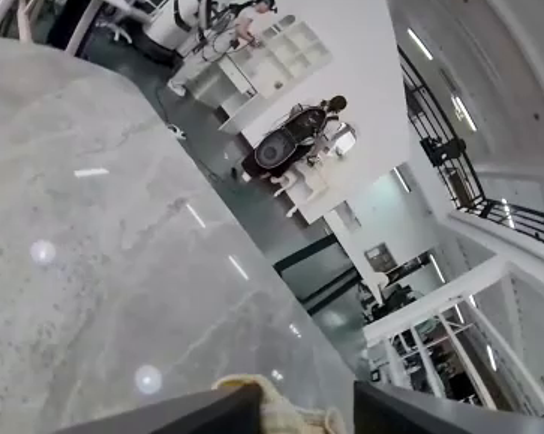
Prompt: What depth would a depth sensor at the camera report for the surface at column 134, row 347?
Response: 155mm

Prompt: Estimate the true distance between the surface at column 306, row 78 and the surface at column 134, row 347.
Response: 3822mm

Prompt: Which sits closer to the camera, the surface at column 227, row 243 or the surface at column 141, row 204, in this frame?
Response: The surface at column 141, row 204

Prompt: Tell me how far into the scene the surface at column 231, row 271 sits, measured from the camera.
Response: 325mm

